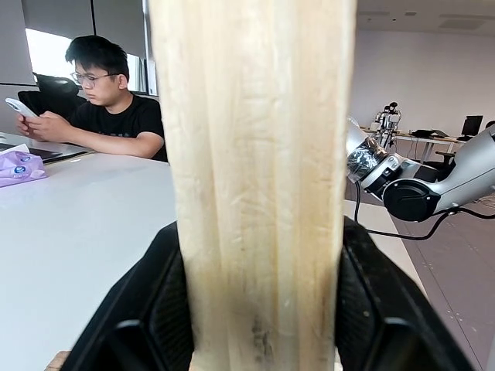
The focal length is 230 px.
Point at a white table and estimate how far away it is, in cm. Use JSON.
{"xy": [70, 233], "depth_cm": 41.1}
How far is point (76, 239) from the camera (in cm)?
39.8
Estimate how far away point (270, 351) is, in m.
0.068
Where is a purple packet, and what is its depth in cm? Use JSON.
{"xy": [17, 167], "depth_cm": 58.7}
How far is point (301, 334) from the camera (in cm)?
6.7
